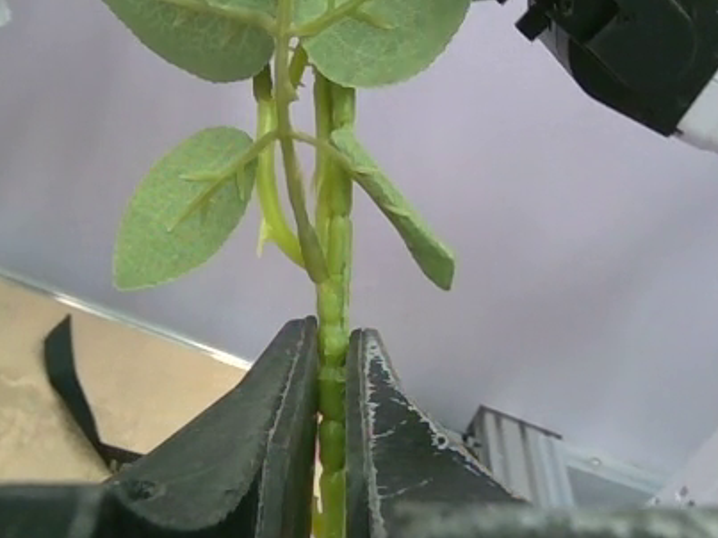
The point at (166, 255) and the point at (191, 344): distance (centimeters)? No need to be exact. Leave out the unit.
64
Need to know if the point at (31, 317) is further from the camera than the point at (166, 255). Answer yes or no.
Yes
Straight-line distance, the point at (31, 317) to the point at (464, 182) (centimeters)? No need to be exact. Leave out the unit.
41
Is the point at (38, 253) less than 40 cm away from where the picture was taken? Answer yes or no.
No
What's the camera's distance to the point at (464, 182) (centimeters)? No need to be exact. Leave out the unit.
70
